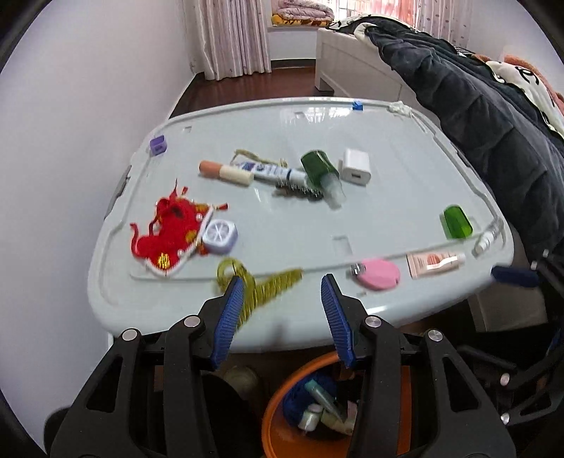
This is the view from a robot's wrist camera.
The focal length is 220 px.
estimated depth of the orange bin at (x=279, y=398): 0.201 meters
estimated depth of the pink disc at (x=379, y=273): 0.197 meters
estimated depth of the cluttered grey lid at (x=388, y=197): 0.262 meters
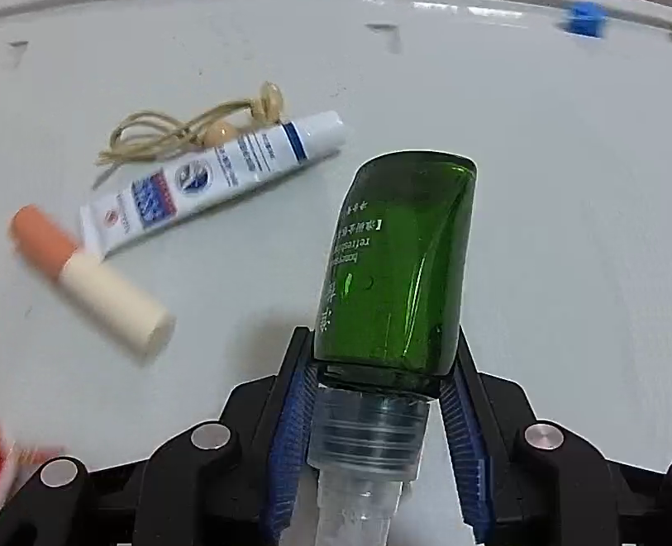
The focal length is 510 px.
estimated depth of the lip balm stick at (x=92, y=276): 0.171 meters
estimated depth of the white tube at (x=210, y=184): 0.195 meters
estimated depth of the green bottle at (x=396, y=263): 0.088 meters
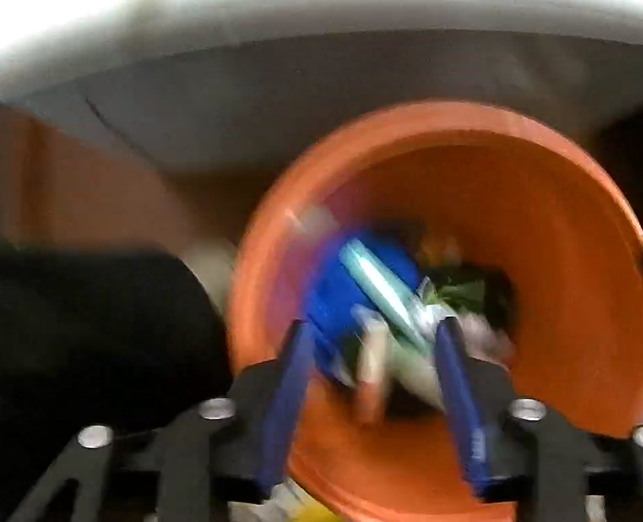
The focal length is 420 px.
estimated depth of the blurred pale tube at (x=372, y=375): 0.357 meters
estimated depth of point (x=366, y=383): 0.357 meters
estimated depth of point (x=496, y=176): 0.268 meters
